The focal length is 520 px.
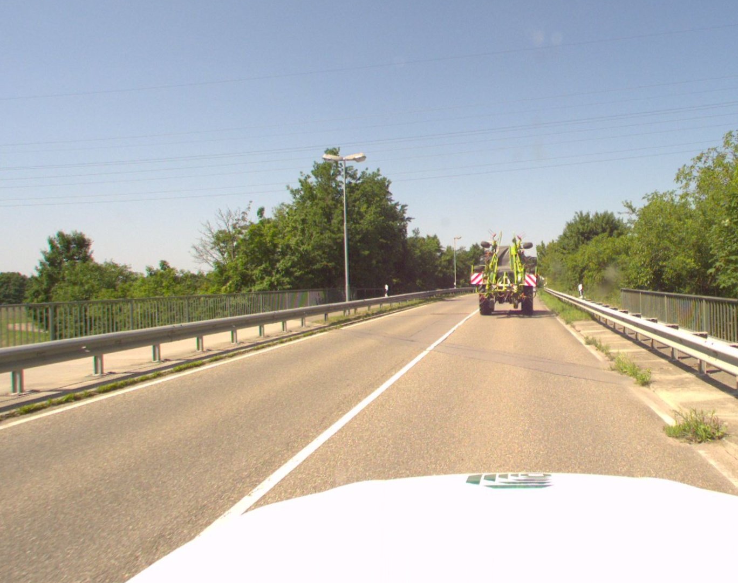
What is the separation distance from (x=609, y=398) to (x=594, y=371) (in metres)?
1.87

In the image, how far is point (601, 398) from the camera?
604 cm

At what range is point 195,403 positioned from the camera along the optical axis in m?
7.39

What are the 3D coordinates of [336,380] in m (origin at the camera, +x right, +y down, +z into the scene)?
(-0.41, 1.34, 8.47)

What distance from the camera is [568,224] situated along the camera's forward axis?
1535 inches

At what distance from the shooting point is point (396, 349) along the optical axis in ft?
38.4

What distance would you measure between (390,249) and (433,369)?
1393 inches

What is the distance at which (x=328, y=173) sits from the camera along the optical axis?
3600 centimetres

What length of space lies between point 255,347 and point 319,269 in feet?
66.4

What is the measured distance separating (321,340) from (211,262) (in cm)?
2373

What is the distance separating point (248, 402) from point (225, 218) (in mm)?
25388

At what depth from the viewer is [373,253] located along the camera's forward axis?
38.3 m

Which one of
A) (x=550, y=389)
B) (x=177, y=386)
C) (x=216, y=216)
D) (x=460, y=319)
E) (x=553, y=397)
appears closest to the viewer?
(x=553, y=397)

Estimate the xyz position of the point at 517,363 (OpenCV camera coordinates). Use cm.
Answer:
(266, 129, 909)

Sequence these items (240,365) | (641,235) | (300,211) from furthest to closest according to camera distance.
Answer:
(300,211)
(641,235)
(240,365)

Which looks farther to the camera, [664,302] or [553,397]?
[664,302]

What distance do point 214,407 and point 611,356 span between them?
652 centimetres

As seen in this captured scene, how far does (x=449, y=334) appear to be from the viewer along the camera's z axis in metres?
14.7

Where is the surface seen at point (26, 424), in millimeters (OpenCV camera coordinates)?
(-3507, 1395, 6764)

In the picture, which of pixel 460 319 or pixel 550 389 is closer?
pixel 550 389

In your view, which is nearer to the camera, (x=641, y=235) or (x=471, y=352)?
(x=471, y=352)

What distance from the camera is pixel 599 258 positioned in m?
31.5

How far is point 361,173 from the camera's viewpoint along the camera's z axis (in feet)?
125
